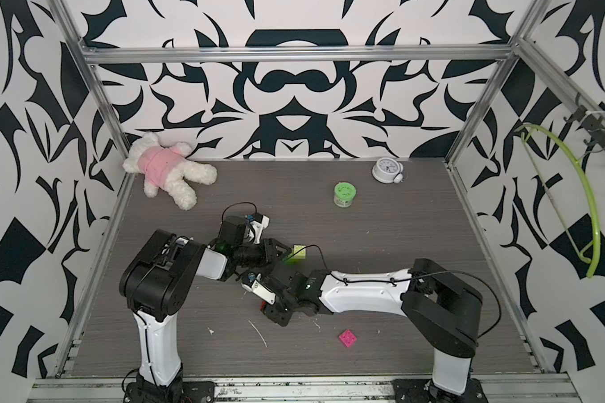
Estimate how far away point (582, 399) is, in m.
0.755
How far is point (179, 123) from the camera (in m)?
1.156
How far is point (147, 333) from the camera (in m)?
0.567
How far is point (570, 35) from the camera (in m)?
0.785
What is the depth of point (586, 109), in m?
0.702
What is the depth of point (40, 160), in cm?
82.1
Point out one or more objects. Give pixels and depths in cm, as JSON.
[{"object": "small white alarm clock", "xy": [388, 170], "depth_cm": 115.6}, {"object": "green lidded jar", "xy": [344, 192], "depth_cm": 108.0}, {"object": "white plush toy pink shirt", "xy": [162, 166], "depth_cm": 108.0}, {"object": "pink lego brick", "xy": [347, 338], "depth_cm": 82.1}, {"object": "aluminium front rail", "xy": [48, 401], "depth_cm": 76.5}, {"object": "black hook rack", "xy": [592, 122], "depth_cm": 69.5}]
